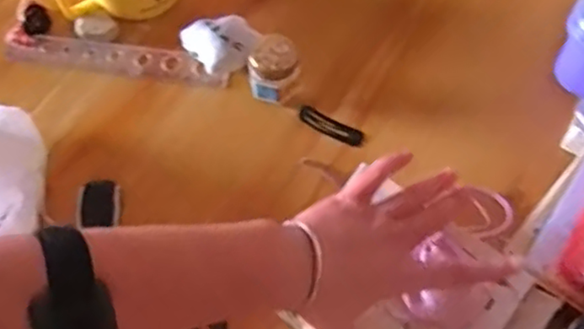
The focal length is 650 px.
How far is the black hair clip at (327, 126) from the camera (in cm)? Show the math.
Endpoints: (298, 110), (365, 142)
True size ≈ 6.3 cm
Size in pixels = √((365 - 298)² + (142 - 110)²) = 74 px
Distance = focal length · true size / size in pixels = 650 · 6.3 / 74 = 55.3 cm
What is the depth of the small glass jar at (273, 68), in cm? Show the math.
Endpoints: (273, 33), (273, 103)
True size ≈ 5.9 cm
Size in pixels = 103 - 33 = 70 px
Distance = focal length · true size / size in pixels = 650 · 5.9 / 70 = 54.8 cm
